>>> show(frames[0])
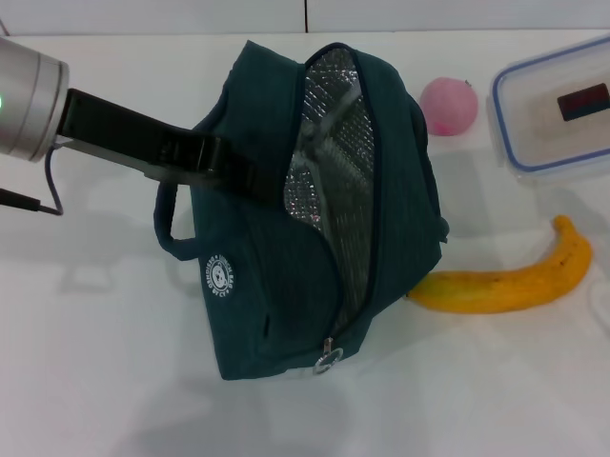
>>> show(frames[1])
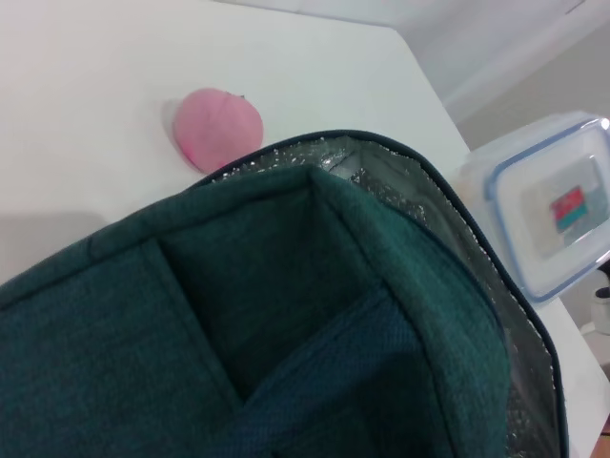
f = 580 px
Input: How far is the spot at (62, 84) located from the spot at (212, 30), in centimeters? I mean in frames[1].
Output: 18.2 centimeters
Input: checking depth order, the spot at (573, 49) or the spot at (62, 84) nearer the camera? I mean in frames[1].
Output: the spot at (62, 84)
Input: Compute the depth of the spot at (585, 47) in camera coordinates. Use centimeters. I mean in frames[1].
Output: 136.6 centimeters
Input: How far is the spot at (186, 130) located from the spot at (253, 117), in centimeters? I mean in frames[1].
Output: 5.2 centimeters
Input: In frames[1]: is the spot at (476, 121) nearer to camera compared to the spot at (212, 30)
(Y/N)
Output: N
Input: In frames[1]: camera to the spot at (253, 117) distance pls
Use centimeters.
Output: 44.0 centimeters
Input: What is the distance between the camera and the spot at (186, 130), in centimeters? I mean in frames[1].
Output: 42.2 centimeters
